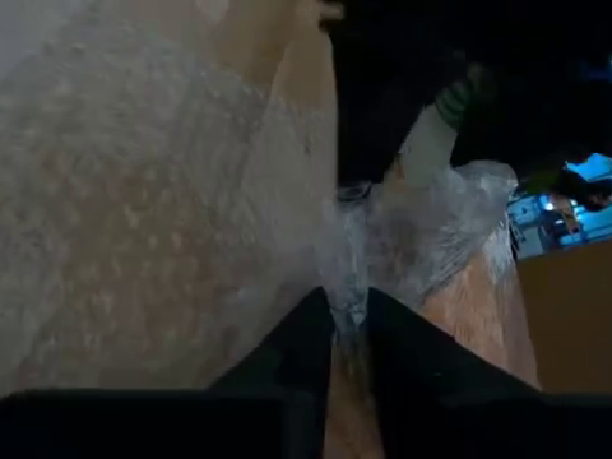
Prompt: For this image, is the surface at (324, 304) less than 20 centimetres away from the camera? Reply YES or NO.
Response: YES

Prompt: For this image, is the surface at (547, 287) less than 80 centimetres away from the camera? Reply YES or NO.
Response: YES

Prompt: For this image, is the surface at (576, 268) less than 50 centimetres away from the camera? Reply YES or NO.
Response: YES

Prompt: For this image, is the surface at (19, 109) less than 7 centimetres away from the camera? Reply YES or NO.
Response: NO

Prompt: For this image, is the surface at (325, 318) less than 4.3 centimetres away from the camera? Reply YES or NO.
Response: NO

